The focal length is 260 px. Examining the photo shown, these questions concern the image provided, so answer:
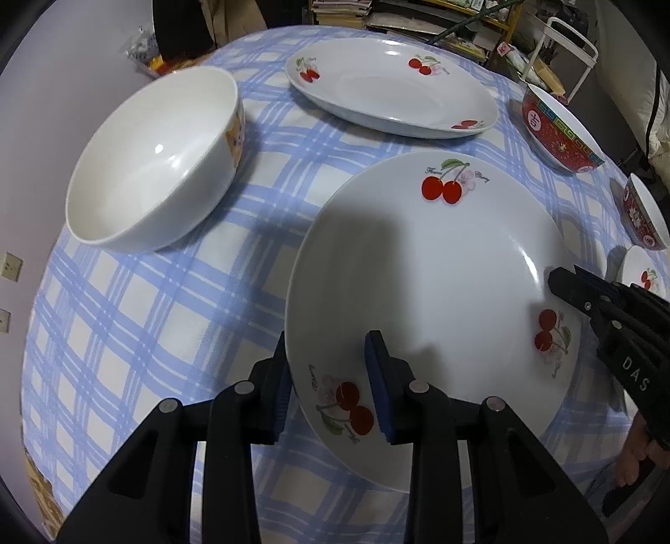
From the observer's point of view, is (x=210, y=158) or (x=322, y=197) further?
(x=322, y=197)

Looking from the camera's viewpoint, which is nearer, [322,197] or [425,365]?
[425,365]

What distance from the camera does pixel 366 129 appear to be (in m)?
0.17

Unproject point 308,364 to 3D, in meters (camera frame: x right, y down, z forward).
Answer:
(-0.010, 0.040, 0.107)

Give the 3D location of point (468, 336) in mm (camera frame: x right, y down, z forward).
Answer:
(79, 37, 132)

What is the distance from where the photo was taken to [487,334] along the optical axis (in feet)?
0.43

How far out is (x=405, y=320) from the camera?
135mm

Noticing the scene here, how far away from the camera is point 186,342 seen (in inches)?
5.16

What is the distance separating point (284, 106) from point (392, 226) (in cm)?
13.7

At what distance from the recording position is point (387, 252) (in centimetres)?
14.1

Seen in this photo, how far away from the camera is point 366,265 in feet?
0.45

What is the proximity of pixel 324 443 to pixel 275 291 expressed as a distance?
8.3 centimetres

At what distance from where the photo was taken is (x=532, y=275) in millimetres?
137

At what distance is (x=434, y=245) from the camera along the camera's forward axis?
14.3 cm

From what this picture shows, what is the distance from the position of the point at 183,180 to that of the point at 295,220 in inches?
2.80

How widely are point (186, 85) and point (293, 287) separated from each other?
162mm
